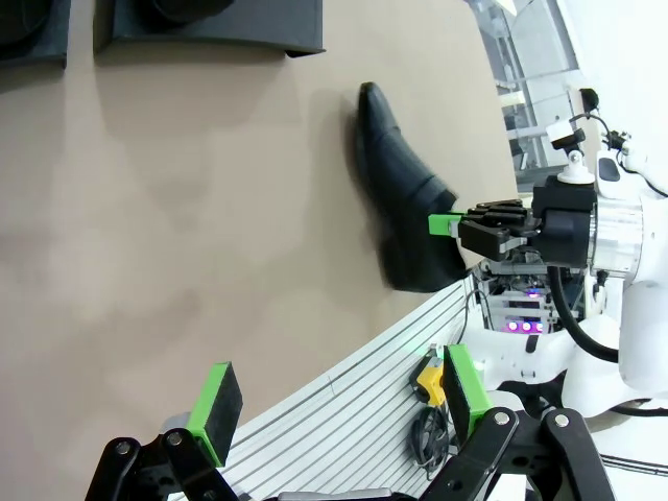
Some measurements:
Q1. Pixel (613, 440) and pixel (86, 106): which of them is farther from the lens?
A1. Pixel (613, 440)

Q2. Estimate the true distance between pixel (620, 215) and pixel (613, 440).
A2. 311.8cm

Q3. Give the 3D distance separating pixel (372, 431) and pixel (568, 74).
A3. 351.1cm

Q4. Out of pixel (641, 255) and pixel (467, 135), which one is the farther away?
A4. Pixel (467, 135)

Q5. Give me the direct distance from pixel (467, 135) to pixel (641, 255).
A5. 47.1cm

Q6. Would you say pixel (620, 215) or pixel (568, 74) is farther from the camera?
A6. Pixel (568, 74)

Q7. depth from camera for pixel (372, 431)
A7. 69.0cm

